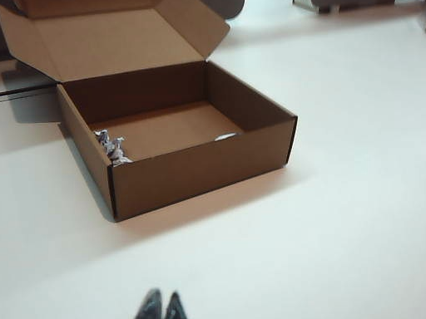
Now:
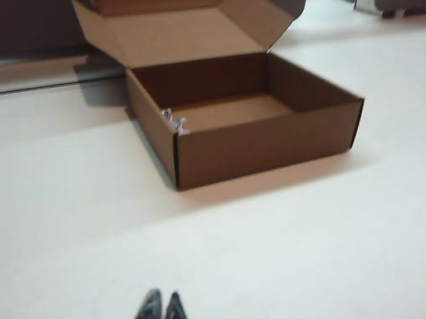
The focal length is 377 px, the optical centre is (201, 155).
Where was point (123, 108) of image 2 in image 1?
[57, 123]
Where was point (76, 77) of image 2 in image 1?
[4, 87]
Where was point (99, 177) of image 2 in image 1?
[31, 210]
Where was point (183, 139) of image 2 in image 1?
[118, 169]
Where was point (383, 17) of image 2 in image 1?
[320, 12]
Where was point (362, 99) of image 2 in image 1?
[295, 116]
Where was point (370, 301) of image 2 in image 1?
out of view
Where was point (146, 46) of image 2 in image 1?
[79, 57]
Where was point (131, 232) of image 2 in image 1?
[67, 274]
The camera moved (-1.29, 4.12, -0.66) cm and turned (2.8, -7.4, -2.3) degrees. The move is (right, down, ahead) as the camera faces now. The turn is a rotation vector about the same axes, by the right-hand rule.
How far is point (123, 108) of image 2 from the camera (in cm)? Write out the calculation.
Same point in image 1: (57, 123)
Lens distortion: small
Corrected for the turn = (57, 123) rotated by (-2.8, 7.4, 2.3) degrees = (112, 138)
Shift in y = 138 - 108 = 30 px
Pixels from centre = 138 - 155 = -17 px
Depth = (focal length * move down - pixels from centre * move ahead) / shift = (377 * 4.12 - (-17) * (-0.66)) / 30 = (1553.24 - 11.22) / 30 = 1542.02 / 30 = 51.4 cm
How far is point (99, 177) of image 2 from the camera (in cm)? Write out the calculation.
Same point in image 1: (31, 210)
Lens distortion: small
Corrected for the turn = (31, 210) rotated by (-2.8, 7.4, 2.3) degrees = (83, 220)
Shift in y = 220 - 177 = 43 px
Pixels from centre = 220 - 155 = 65 px
Depth = (focal length * move down - pixels from centre * move ahead) / shift = (377 * 4.12 - 65 * (-0.66)) / 43 = (1553.24 - (-42.9)) / 43 = 1596.14 / 43 = 37.1 cm
